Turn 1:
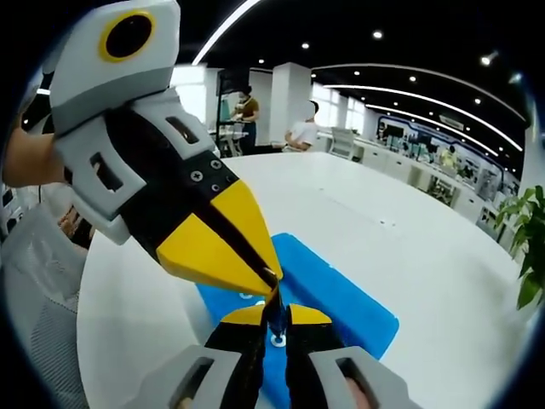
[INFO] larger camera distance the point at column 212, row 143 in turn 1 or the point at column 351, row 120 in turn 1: point at column 351, row 120 in turn 1
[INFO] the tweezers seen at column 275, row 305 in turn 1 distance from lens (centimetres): 8.9
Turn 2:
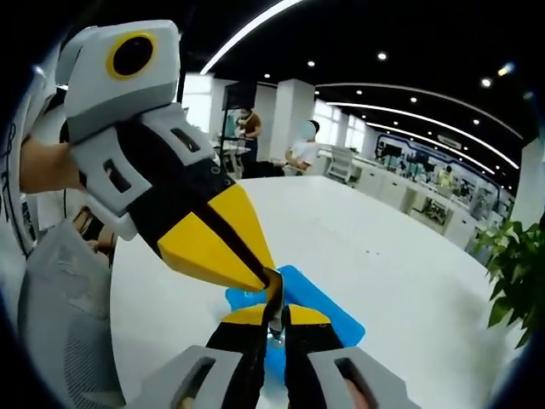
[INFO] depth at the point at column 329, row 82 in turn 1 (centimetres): 359.6
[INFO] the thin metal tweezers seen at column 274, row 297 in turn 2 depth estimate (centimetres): 8.7
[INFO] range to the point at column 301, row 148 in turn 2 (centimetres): 208.7
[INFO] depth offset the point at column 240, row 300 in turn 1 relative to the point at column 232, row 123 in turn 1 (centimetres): -140.1
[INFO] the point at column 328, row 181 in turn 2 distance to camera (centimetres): 106.7
